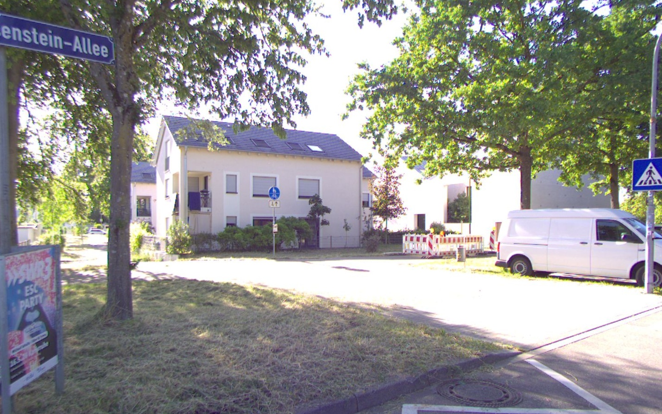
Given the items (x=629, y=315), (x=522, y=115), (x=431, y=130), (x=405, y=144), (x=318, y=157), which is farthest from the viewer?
(x=318, y=157)

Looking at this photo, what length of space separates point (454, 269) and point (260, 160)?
2093 centimetres

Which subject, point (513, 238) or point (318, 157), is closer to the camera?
point (513, 238)

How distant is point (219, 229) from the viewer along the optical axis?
31.8m

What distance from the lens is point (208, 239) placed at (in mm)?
29177

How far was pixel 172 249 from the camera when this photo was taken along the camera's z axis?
93.5ft

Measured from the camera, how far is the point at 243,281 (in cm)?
1173

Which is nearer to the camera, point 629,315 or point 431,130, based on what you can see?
point 629,315

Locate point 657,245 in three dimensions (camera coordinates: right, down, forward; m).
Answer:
(8.12, 0.93, 11.77)

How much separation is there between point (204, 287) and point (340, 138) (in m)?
32.0

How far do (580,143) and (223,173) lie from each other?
853 inches

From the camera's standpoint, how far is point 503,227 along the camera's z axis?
15.2m

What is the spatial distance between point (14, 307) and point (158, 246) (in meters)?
27.3

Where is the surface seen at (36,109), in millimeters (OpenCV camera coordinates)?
(-11936, -3807, 18400)

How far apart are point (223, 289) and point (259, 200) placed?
24.1m

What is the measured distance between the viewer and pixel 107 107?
5703 millimetres

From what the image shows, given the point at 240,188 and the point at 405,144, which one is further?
the point at 240,188

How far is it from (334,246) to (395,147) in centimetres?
1556

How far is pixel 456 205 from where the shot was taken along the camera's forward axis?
5361 cm

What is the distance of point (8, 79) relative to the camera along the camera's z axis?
2.94m

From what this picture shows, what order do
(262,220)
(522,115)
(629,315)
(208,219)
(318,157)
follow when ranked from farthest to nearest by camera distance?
(318,157), (262,220), (208,219), (522,115), (629,315)

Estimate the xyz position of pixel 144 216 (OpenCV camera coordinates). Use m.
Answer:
(-22.28, 1.10, 54.06)

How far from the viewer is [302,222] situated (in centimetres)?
3115
